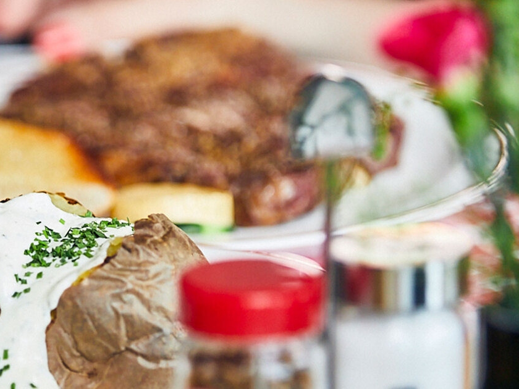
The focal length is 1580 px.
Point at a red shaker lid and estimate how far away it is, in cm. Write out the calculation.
Position in the image: (250, 299)
Edges: (180, 298), (322, 299)
Size in pixels = √((322 − 180)² + (299 − 298)²) = 142 px
Physical size ≈ 3.7 cm
Distance from the camera = focal length × physical size / size in pixels = 1580 × 3.7 / 142 = 41.2 cm
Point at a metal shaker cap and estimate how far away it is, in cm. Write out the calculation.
Position in the image: (402, 267)
Edges: (335, 273), (466, 261)
Size in pixels = √((466 − 335)² + (273 − 261)²) = 132 px
Physical size ≈ 3.7 cm
Distance from the camera = focal length × physical size / size in pixels = 1580 × 3.7 / 132 = 44.3 cm
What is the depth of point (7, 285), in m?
0.507
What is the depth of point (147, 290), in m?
0.494
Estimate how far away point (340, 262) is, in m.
0.443
